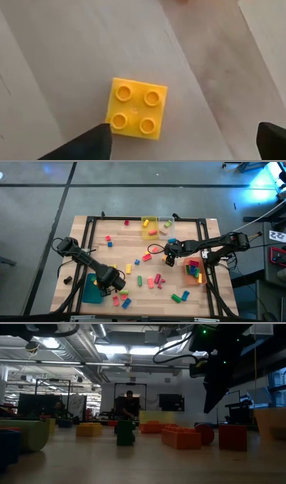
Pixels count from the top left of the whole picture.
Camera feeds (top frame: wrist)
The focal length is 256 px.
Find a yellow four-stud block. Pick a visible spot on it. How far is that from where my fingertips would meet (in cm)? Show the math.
Where the fingertips would meet: at (186, 140), depth ~ 10.9 cm
Yellow four-stud block: at (138, 108), depth ~ 14.6 cm
Ahead = object depth - fingertip depth = 14.6 - 10.9 = 3.7 cm
Right of the fingertips ~ -2.4 cm
Down from the fingertips ~ -1.2 cm
Straight-line distance = sqrt(ahead**2 + right**2 + down**2) = sqrt(3.7**2 + (-2.4)**2 + (-1.2)**2) = 4.6 cm
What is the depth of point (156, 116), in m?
0.146
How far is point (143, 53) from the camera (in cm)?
16.5
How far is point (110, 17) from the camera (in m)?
0.164
